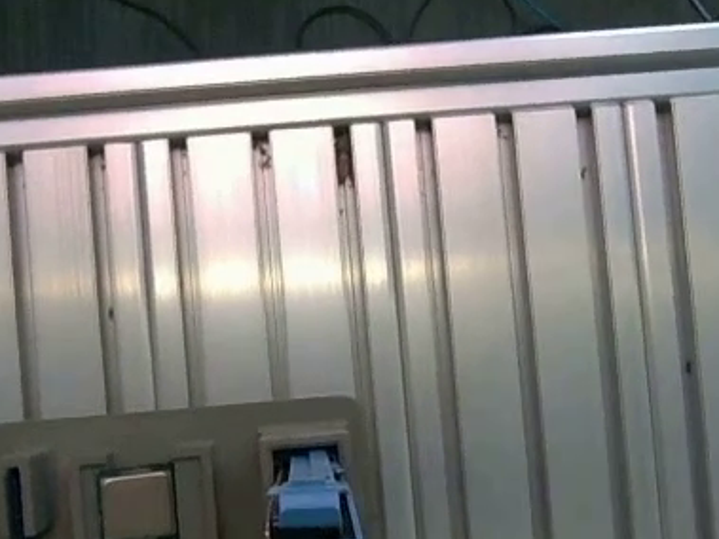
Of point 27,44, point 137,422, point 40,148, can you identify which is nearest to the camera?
point 137,422

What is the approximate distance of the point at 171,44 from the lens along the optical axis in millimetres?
1234

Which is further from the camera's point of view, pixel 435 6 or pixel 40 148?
pixel 435 6

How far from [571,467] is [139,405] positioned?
0.693 feet

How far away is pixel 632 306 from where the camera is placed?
378 millimetres

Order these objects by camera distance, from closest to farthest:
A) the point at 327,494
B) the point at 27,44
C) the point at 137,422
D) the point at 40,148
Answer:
the point at 327,494, the point at 137,422, the point at 40,148, the point at 27,44

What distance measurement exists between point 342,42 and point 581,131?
0.921 meters

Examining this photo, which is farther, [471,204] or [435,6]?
[435,6]

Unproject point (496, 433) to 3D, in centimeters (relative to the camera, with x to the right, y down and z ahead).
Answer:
(6.6, 8.0, 36.3)

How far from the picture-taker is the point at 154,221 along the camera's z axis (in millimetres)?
364

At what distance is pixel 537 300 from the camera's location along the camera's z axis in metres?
0.374

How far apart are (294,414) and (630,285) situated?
177mm

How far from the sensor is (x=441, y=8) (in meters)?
1.279

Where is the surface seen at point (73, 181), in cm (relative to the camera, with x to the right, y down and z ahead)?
(-13.9, -4.3, 36.4)

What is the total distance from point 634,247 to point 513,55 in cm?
11.2

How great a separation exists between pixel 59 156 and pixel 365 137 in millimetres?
149

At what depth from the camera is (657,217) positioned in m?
0.384

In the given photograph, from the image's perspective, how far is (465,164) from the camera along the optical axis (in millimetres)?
381

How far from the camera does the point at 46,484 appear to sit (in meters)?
0.328

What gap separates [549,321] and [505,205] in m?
0.061

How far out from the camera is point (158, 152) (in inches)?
14.52

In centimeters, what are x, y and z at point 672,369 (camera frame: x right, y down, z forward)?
(15.4, 4.9, 37.5)

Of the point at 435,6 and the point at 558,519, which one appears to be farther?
the point at 435,6
